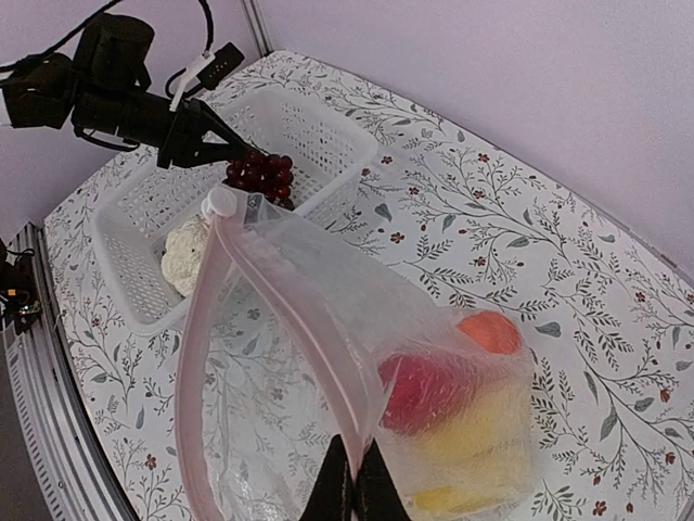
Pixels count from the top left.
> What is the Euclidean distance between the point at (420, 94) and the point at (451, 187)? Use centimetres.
21.5 centimetres
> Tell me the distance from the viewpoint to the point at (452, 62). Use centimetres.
49.1 centimetres
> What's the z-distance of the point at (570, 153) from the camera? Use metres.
0.439 metres
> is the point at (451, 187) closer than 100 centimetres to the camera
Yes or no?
yes
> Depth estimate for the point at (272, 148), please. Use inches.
22.6 inches
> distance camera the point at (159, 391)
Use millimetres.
396 millimetres
